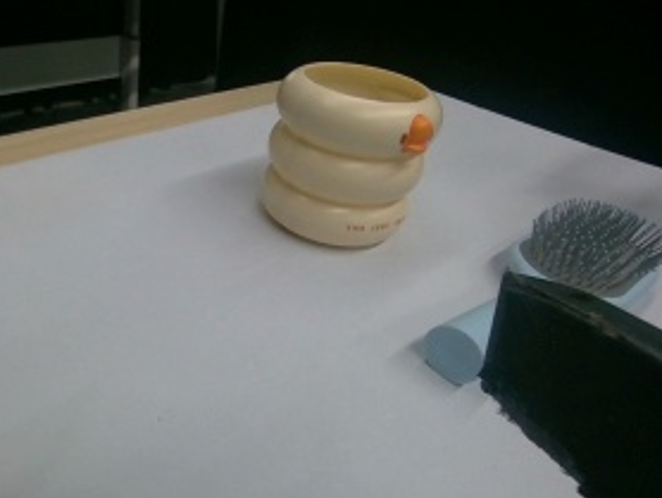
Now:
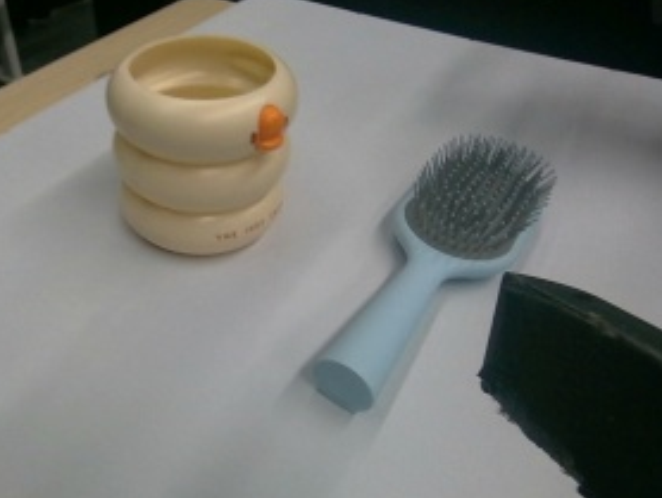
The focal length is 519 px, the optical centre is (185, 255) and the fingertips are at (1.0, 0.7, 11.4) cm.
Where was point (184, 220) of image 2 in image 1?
[320, 208]
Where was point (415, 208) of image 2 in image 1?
[531, 245]
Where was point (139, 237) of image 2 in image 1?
[273, 221]
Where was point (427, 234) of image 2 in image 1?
[541, 266]
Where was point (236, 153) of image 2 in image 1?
[383, 152]
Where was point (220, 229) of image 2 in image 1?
[351, 221]
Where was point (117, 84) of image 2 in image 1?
[292, 80]
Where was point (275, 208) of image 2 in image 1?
[399, 218]
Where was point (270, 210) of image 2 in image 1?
[395, 218]
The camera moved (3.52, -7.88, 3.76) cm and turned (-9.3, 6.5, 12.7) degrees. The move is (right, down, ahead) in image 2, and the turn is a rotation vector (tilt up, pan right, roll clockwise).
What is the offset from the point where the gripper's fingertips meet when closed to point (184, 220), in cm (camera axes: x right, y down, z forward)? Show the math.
Match in image 1: (320, 208)
Lens distortion: small
With the camera's turn undone = (320, 208) rotated by (9.3, -6.5, -12.7) degrees = (239, 101)
Disparity in y = 101 - 220 = -119 px
Pixels from centre = 101 - 255 = -154 px
Depth = (focal length * move down - pixels from centre * move ahead) / disparity = (519 * (-7.88) - (-154) * 3.76) / (-119) = (-4089.72 - (-579.04)) / (-119) = -3510.68 / (-119) = 29.5 cm
Right of the camera = (x - centre x) * depth / focal length = (184 - 185) * 29.5 / 519 = -0.1 cm
Down from the camera = (y - centre y) * depth / focal length = (220 - 255) * 29.5 / 519 = -2.0 cm
From the fingertips = (right, down, depth) - fingertips = (-0.1, -2.0, 29.5) - (1.0, 0.7, 11.4) = (-1.1, -2.7, 18.1) cm
Would closing now pinch that exact spot? no
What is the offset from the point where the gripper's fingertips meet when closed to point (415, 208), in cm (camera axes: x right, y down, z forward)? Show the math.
Match in image 1: (531, 245)
Lens distortion: small
With the camera's turn undone = (531, 245) rotated by (9.3, -6.5, -12.7) degrees = (441, 96)
Disparity in y = 96 - 208 = -112 px
Pixels from centre = 96 - 255 = -159 px
Depth = (focal length * move down - pixels from centre * move ahead) / disparity = (519 * (-7.88) - (-159) * 3.76) / (-112) = (-4089.72 - (-597.84)) / (-112) = -3491.88 / (-112) = 31.2 cm
Right of the camera = (x - centre x) * depth / focal length = (415 - 185) * 31.2 / 519 = 13.8 cm
Down from the camera = (y - centre y) * depth / focal length = (208 - 255) * 31.2 / 519 = -2.8 cm
From the fingertips = (right, down, depth) - fingertips = (13.8, -2.8, 31.2) - (1.0, 0.7, 11.4) = (12.8, -3.5, 19.8) cm
Would closing now pinch that exact spot? no
